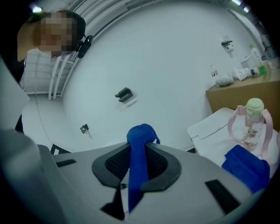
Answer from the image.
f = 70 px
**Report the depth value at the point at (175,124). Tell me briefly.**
The distance from the camera to the point at (175,124) is 654 mm.

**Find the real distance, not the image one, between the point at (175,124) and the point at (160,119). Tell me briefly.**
The point at (175,124) and the point at (160,119) sit about 184 mm from each other.

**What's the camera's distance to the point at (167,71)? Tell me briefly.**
The camera sees the point at (167,71) at a depth of 603 mm.

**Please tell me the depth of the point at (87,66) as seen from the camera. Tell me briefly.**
Relative to the camera, the point at (87,66) sits at a depth of 938 mm.

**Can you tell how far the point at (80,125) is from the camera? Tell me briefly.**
Along the camera's viewing axis, the point at (80,125) is 1209 mm out.

